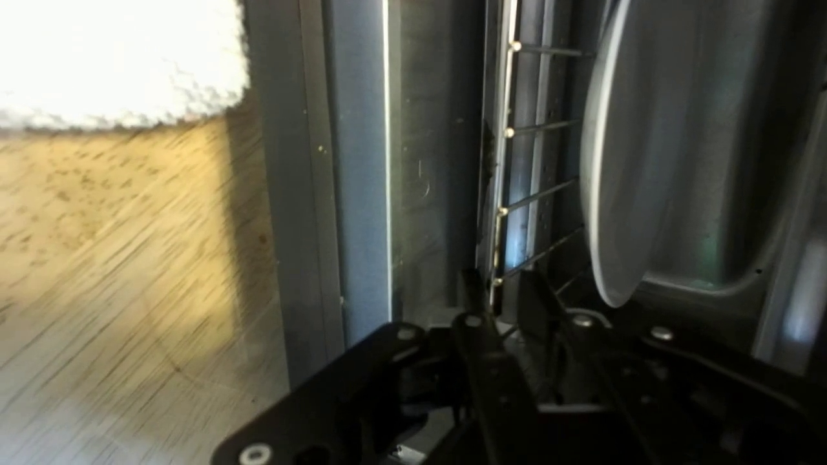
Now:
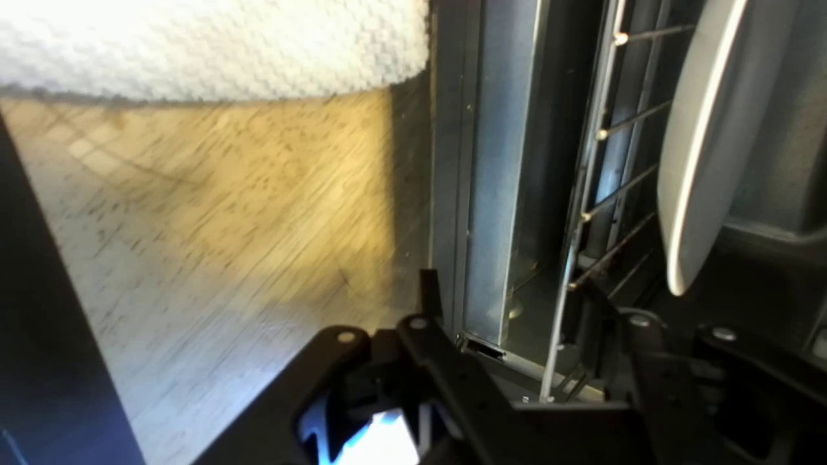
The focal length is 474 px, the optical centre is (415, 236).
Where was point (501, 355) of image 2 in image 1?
[397, 451]
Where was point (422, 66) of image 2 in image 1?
[237, 92]
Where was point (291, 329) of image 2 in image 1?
[84, 444]
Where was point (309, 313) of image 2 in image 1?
[116, 418]
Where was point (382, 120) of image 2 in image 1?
[216, 167]
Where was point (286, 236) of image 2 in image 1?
[68, 314]
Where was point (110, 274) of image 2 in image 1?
out of view
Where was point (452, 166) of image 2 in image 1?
[309, 220]
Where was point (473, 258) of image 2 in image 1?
[350, 330]
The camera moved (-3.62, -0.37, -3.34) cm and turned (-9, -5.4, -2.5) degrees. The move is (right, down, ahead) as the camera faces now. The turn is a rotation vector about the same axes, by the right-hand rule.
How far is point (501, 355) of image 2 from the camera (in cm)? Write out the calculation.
Same point in image 1: (397, 451)
Lens distortion: small
Without the rotation = (397, 451) rotated by (9, 5.4, 2.5) degrees = (434, 367)
Disparity in x = 434 - 501 = -67 px
Pixels from centre = 434 - 415 = 19 px
Depth = (focal length * move right - pixels from centre * move ahead) / disparity = (474 * (-3.62) - 19 * (-3.34)) / (-67) = (-1715.88 - (-63.46)) / (-67) = -1652.42 / (-67) = 24.7 cm
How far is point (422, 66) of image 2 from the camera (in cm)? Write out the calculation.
Same point in image 1: (237, 92)
Lens distortion: small
Without the rotation = (237, 92) rotated by (9, 5.4, 2.5) degrees = (285, 5)
Disparity in x = 285 - 422 = -137 px
Pixels from centre = 285 - 415 = -130 px
Depth = (focal length * move right - pixels from centre * move ahead) / disparity = (474 * (-3.62) - (-130) * (-3.34)) / (-137) = (-1715.88 - 434.2) / (-137) = -2150.08 / (-137) = 15.7 cm
